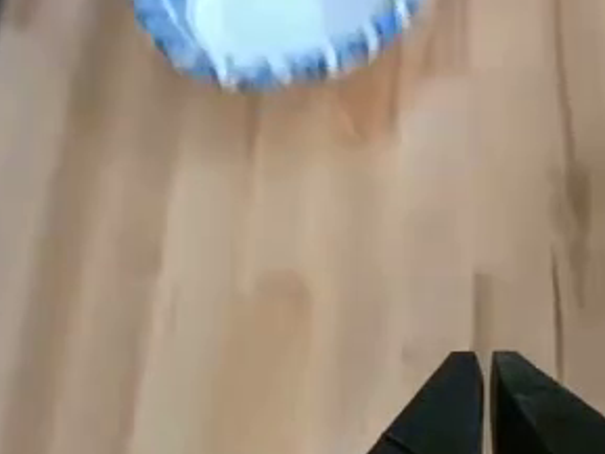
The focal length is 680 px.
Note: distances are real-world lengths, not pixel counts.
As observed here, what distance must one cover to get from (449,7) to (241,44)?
137 millimetres

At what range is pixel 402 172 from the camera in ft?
1.316

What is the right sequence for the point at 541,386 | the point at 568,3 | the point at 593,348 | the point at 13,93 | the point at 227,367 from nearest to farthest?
the point at 541,386
the point at 593,348
the point at 227,367
the point at 568,3
the point at 13,93

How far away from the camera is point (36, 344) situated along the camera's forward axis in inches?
15.96

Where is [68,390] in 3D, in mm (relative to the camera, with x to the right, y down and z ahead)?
(-123, 88, 389)

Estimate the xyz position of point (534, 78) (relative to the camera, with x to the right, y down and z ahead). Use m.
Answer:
(0.143, -0.092, 0.409)

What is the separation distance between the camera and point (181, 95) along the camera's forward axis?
0.460m

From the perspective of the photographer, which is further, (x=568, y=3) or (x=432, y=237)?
(x=568, y=3)

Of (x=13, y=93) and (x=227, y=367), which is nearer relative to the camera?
(x=227, y=367)

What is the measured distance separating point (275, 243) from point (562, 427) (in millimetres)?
330

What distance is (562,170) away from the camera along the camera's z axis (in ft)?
1.243

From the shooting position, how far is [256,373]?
0.369m

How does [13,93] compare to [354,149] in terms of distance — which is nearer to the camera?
[354,149]

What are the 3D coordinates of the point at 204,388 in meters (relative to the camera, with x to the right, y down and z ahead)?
(-0.050, 0.086, 0.372)

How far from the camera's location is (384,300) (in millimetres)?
370

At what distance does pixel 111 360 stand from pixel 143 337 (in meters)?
0.020

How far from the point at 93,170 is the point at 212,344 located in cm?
14.1

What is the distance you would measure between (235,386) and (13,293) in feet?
0.475

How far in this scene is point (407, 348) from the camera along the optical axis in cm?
35.6

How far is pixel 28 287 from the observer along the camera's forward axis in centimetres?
42.2

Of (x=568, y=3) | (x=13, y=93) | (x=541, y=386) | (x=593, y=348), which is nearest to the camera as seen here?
(x=541, y=386)

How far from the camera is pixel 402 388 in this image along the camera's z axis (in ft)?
1.140

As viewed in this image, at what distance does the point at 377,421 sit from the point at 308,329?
63 mm
